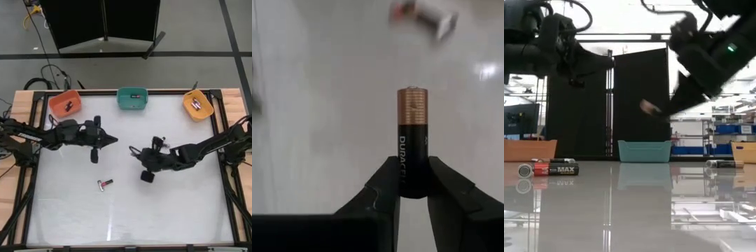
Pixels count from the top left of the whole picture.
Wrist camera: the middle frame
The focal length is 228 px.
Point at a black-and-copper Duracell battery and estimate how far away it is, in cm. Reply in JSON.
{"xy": [413, 143], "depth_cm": 9.2}
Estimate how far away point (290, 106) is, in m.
0.21
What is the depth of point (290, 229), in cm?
3.5
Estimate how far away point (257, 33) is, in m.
0.25
